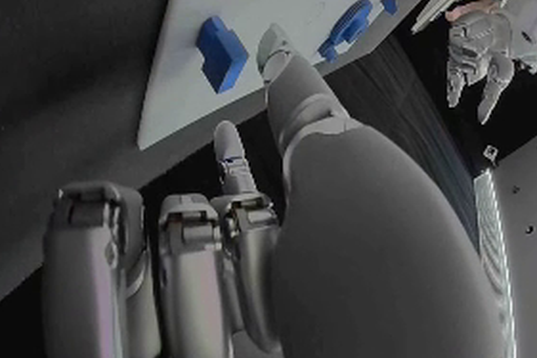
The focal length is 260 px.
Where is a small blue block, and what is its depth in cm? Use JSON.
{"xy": [222, 54], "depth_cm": 11.6}
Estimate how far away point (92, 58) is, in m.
0.084
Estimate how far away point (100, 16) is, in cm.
7.3
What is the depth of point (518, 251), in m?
1.584
